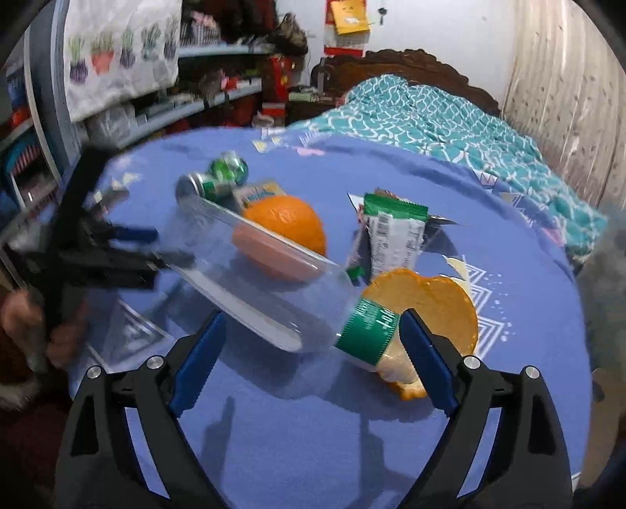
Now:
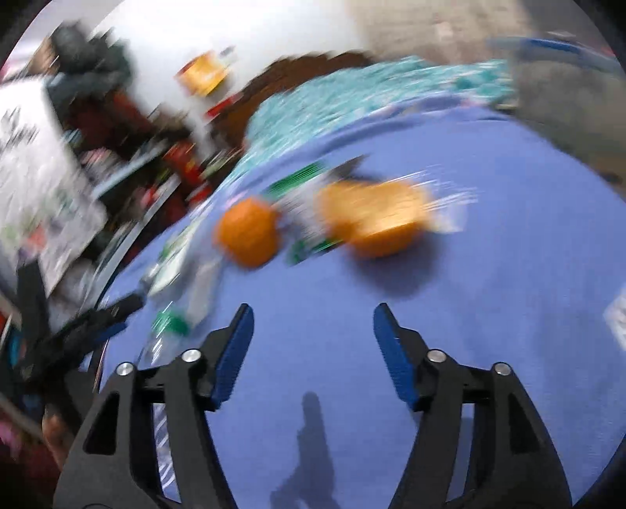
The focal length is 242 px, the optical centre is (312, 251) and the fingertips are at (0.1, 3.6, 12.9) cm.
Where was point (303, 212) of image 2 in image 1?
[379, 243]
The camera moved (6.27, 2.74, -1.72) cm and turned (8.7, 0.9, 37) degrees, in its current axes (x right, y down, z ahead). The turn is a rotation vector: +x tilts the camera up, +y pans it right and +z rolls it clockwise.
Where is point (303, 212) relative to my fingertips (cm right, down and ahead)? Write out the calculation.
In image 1: (379, 243)
Lens distortion: small
Corrected for the turn = (379, 243) rotated by (-8.7, -0.9, -37) degrees = (368, 240)
Disparity in x = 368 - 303 = 65 px
Pixels from centre = 368 - 312 = 56 px
Depth = (focal length * move right - pixels from centre * move ahead) / disparity = (242 * 6.27 - 56 * (-1.72)) / 65 = (1517.34 - (-96.32)) / 65 = 1613.66 / 65 = 24.8 cm
Right of the camera = (x - centre x) * depth / focal length = (303 - 312) * 24.8 / 242 = -0.9 cm
Down from the camera = (y - centre y) * depth / focal length = (212 - 251) * 24.8 / 242 = -4.0 cm
Offset = (right, down, depth) - fingertips = (-0.9, -4.0, 24.8) - (0.1, 3.6, 12.9) = (-1.0, -7.6, 11.9) cm
Between the fingers? no
